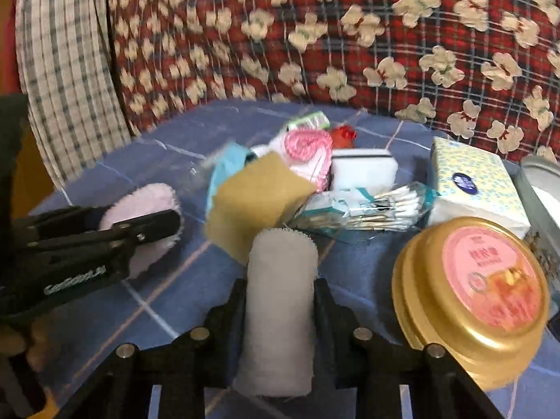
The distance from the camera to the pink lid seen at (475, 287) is 9.5 cm.
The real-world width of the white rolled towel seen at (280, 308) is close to 2.8 cm.
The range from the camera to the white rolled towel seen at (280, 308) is 9.9 cm.
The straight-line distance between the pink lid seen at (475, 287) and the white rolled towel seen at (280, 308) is 10.0 cm.
